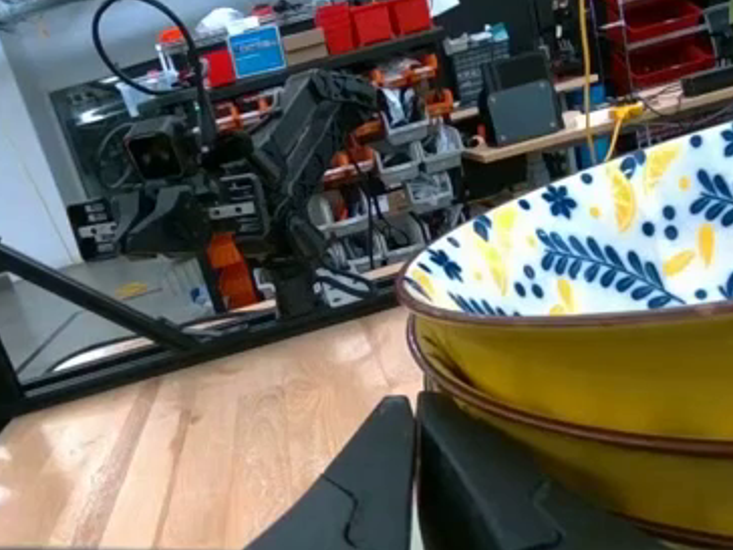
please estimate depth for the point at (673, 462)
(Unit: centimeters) roughly 7.4 centimeters
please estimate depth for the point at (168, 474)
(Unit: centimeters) roughly 52.5 centimeters
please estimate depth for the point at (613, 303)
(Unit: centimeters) roughly 16.5 centimeters
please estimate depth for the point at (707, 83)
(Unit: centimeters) roughly 258.5 centimeters
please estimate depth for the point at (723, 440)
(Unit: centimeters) roughly 7.1 centimeters
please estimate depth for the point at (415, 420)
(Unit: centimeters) roughly 9.6 centimeters
